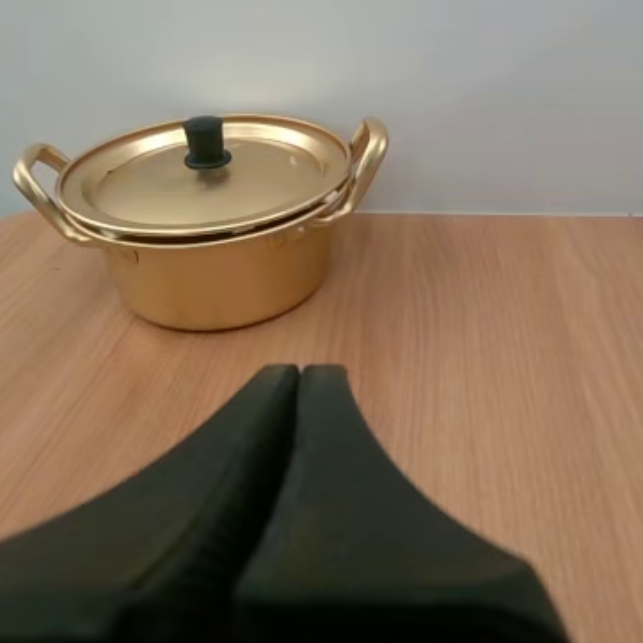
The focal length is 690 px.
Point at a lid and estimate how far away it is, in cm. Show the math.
Pixel: (201, 174)
Endpoints: (59, 184), (346, 168)
Apparent span = √((346 - 59)² + (184 - 168)²) = 287 px
Physical span ≈ 15.9 cm
Depth = focal length · physical span / apparent span = 690 · 15.9 / 287 = 38.2 cm
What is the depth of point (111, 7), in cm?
45.3
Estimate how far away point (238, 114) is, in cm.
45.9
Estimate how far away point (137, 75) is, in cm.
47.4
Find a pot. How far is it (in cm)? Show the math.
Pixel: (210, 212)
Endpoints: (199, 118), (199, 329)
Apparent span = 329 - 118 = 211 px
Physical span ≈ 11.8 cm
Depth = focal length · physical span / apparent span = 690 · 11.8 / 211 = 38.6 cm
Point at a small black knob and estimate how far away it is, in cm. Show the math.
Pixel: (201, 130)
Endpoints: (205, 116), (208, 167)
Apparent span = √((208 - 205)² + (167 - 116)²) = 51 px
Physical span ≈ 2.9 cm
Depth = focal length · physical span / apparent span = 690 · 2.9 / 51 = 39.2 cm
